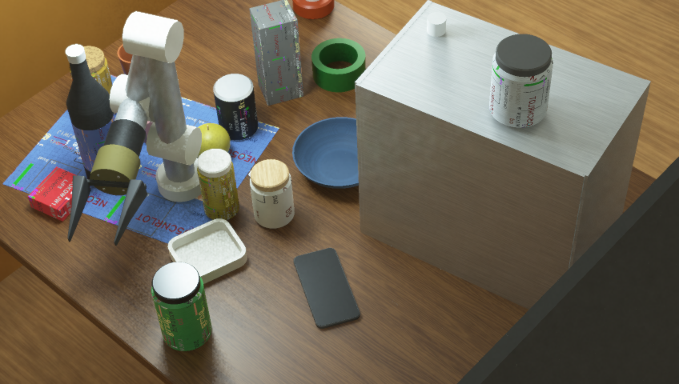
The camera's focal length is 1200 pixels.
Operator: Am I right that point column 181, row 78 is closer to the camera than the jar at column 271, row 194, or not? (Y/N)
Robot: N
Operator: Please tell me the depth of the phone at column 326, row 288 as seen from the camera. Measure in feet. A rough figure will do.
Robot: 7 ft
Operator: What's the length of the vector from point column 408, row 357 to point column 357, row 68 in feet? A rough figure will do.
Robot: 2 ft
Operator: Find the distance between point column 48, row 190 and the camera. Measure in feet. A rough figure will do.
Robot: 7 ft
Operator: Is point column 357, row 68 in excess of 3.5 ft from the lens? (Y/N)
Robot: Y
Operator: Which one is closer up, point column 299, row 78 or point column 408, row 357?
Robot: Point column 408, row 357
